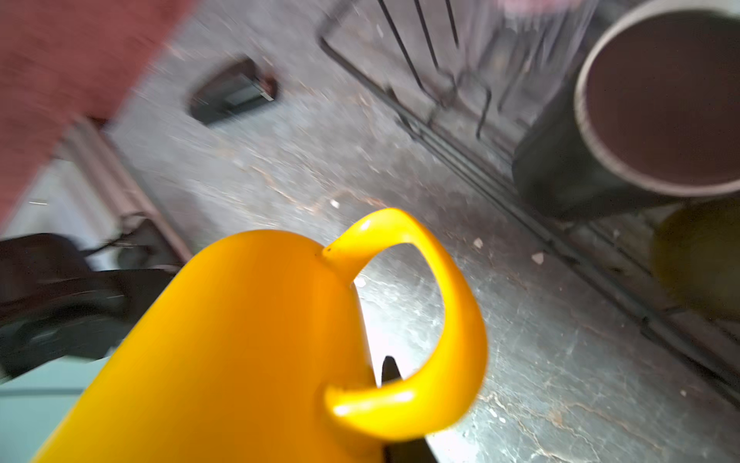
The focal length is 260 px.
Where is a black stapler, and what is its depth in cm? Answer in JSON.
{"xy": [235, 90], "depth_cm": 28.0}
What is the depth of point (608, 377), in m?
0.199
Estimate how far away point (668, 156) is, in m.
0.107
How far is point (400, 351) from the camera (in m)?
0.240
